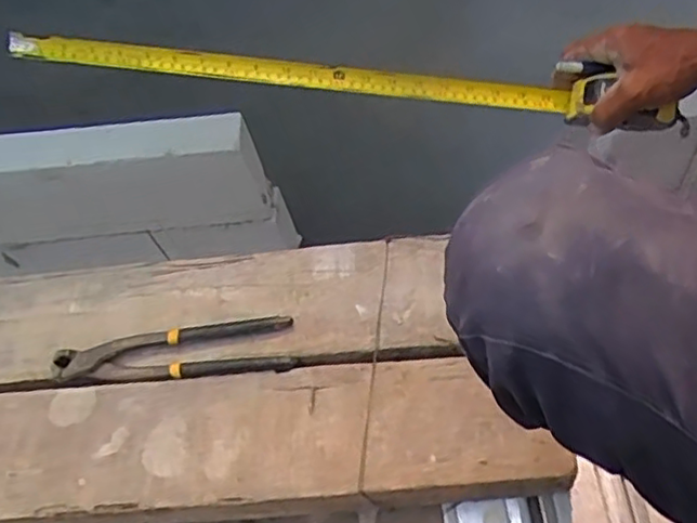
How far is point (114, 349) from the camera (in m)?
0.64
